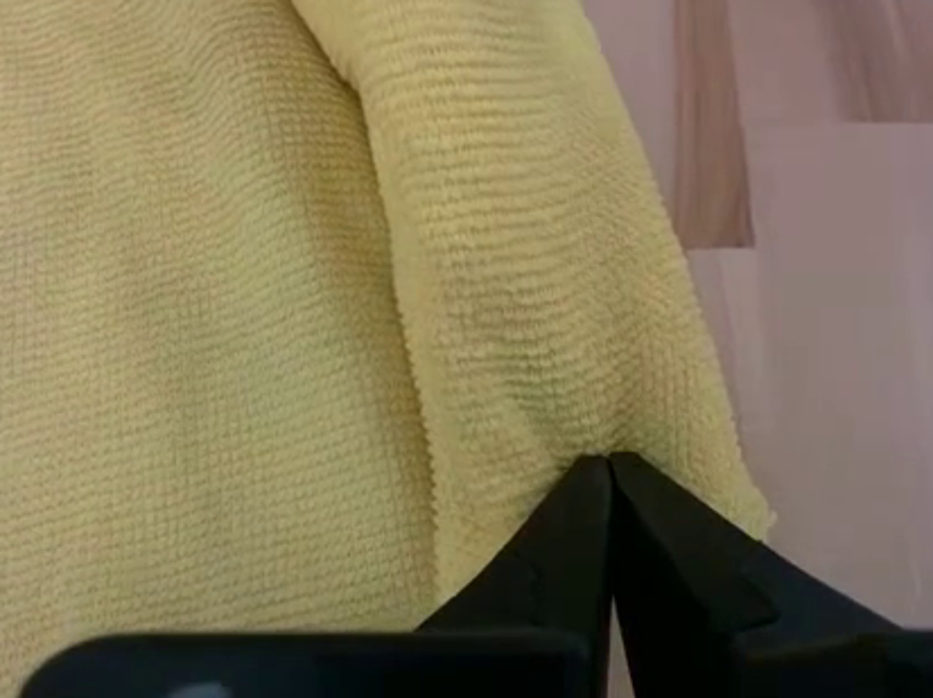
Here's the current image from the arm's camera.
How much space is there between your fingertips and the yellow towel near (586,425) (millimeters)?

~10 mm.

